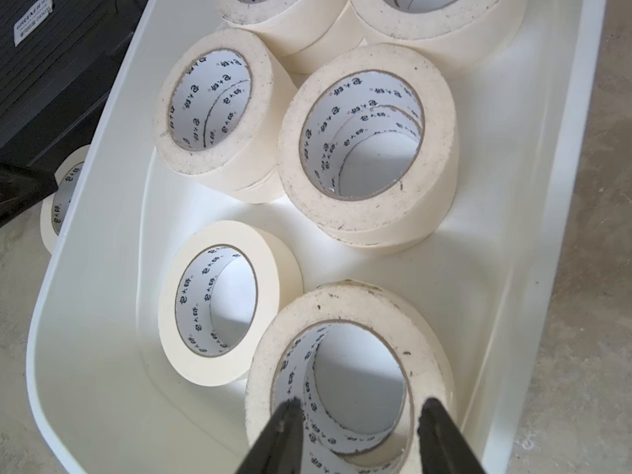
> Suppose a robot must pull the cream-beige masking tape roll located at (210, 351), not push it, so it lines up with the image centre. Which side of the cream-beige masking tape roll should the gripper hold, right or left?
right
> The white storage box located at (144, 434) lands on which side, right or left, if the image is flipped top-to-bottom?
left
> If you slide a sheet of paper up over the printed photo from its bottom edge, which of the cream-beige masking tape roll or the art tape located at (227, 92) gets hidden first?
the cream-beige masking tape roll
